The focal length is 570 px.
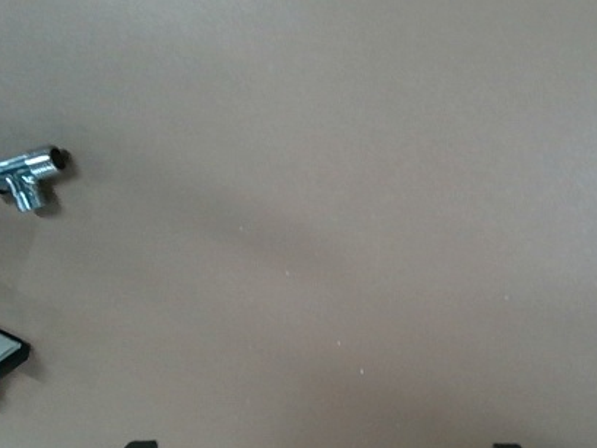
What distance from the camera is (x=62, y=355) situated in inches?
16.64

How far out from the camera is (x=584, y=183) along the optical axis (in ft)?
1.10

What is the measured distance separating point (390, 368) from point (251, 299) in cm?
10.6

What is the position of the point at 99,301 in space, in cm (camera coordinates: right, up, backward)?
(-13.8, -5.5, -41.1)

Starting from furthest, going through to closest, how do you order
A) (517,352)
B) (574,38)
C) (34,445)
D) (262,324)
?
(34,445), (262,324), (517,352), (574,38)

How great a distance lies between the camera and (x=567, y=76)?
1.084 ft

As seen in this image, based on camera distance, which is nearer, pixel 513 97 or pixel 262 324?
pixel 513 97

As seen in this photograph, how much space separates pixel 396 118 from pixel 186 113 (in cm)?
13.5

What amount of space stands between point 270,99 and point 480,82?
0.13m

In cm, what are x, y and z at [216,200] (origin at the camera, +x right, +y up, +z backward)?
(-5.3, 1.5, -38.4)

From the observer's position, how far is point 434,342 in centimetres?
36.9

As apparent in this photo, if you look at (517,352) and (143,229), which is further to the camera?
(143,229)

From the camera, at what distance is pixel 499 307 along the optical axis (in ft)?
1.17

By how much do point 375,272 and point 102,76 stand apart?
0.714ft

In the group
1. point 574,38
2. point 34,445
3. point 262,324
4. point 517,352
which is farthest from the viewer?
point 34,445

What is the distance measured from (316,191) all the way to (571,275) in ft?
0.57

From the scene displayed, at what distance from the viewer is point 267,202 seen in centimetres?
37.8

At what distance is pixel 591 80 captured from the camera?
328 millimetres

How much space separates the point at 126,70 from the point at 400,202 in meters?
0.20

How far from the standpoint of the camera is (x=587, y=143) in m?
0.33

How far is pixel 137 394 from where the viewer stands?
1.366 ft

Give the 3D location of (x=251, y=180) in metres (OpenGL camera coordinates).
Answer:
(-0.029, 0.028, -0.377)

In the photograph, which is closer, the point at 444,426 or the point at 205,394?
the point at 444,426
